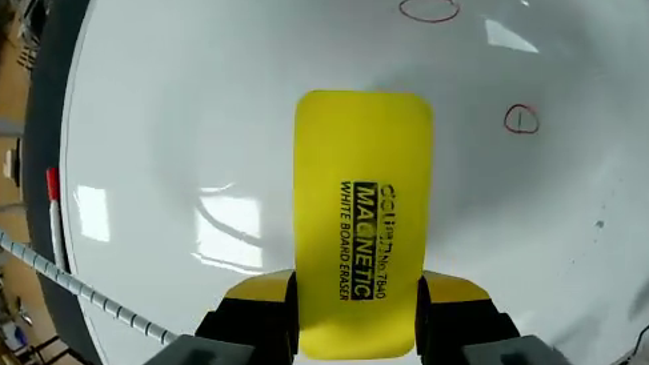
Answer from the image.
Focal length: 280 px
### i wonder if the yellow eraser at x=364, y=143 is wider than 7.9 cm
no

